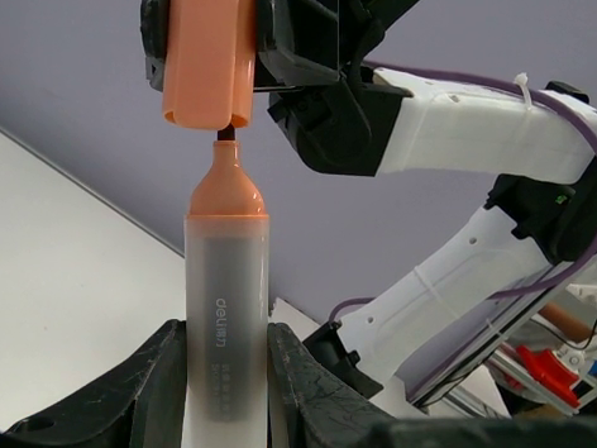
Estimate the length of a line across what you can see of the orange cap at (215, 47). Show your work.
Real span: about 2.3 cm
Opposite edges: (166, 45), (255, 50)
Apparent span = sqrt((255 - 166)^2 + (50 - 45)^2) = 89 px
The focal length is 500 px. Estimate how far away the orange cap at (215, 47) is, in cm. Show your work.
Depth = focal length * real span / apparent span = 500 * 2.3 / 89 = 12.9 cm
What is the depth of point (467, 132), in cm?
33.9
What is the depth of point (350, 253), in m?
0.78
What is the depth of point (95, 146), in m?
0.77
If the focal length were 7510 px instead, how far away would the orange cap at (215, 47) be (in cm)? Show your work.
Depth = focal length * real span / apparent span = 7510 * 2.3 / 89 = 194.1 cm
